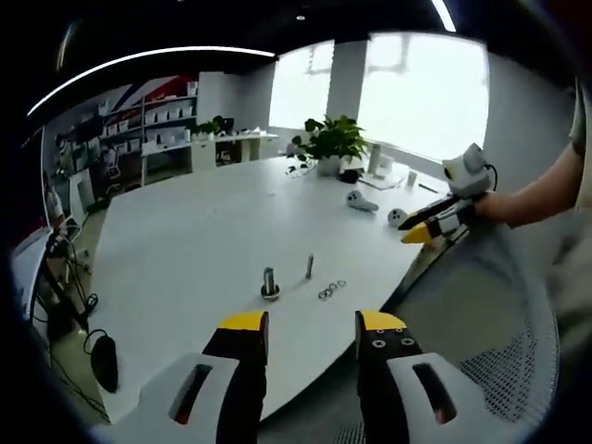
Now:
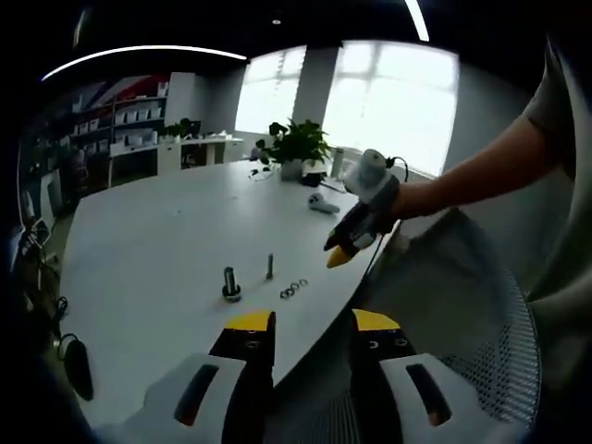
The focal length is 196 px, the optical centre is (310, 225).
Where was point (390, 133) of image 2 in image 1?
[425, 128]
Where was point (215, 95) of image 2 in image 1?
[247, 93]
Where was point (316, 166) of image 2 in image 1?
[353, 162]
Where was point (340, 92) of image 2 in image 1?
[372, 86]
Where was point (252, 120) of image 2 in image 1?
[286, 116]
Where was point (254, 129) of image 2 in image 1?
[289, 125]
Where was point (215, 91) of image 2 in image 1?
[247, 88]
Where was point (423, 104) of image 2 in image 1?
[455, 98]
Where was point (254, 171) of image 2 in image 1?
[292, 168]
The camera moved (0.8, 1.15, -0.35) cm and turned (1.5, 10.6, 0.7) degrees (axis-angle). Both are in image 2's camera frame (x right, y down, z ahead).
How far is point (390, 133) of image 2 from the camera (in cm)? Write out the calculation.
In image 1: (425, 128)
Lens distortion: too large to triangulate
Depth by eye: about 228.5 cm
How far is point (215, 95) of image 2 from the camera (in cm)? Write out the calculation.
In image 1: (247, 93)
Lens distortion: too large to triangulate
Depth by eye: about 400.2 cm
